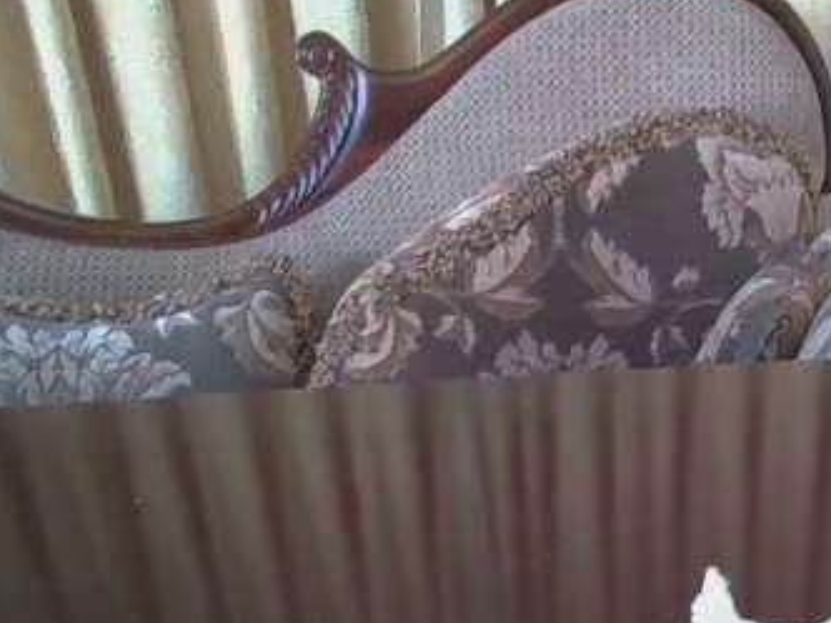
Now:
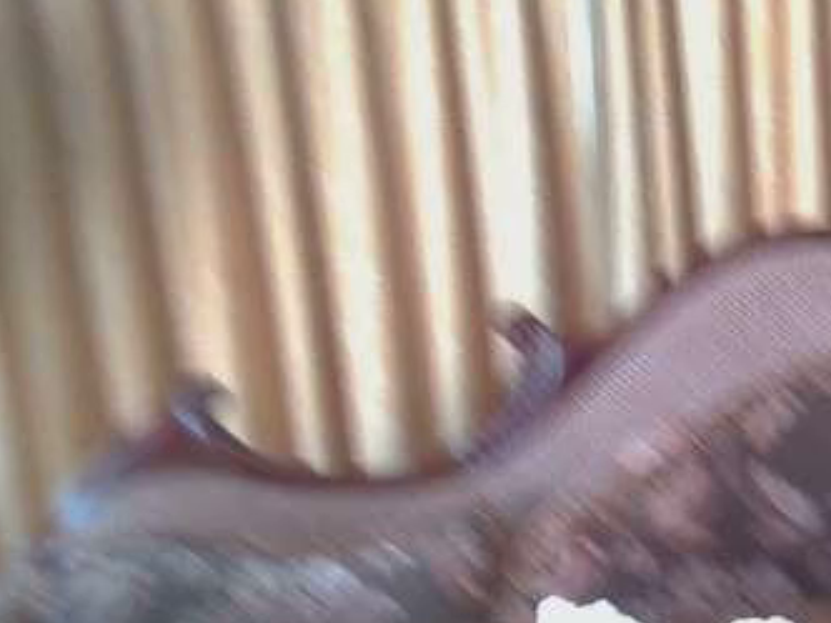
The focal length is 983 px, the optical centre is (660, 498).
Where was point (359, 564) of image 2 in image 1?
[134, 324]
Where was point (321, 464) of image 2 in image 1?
[89, 209]
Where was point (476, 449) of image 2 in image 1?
[273, 195]
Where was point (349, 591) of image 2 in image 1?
[121, 354]
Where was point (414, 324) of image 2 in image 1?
[198, 46]
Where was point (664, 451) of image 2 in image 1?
[487, 208]
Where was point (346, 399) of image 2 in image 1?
[120, 134]
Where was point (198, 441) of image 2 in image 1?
out of view
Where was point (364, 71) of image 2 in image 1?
out of view
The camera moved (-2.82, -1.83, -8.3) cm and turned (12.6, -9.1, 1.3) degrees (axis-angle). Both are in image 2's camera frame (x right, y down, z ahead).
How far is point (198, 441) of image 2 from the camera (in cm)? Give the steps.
Match in image 1: out of view, so can't triangulate
Depth ≈ 169.6 cm
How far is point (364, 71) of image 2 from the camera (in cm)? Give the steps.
Match in image 1: out of view, so can't triangulate
Depth ≈ 206.7 cm
